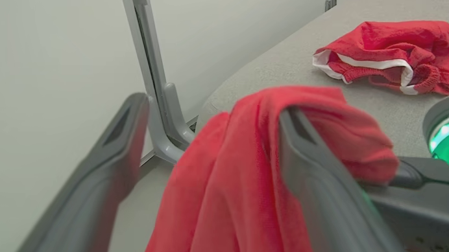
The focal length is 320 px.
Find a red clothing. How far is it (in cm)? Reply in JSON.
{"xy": [412, 56], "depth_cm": 44.9}
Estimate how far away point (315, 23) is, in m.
0.849
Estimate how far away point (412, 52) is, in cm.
45.0
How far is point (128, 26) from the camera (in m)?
0.743
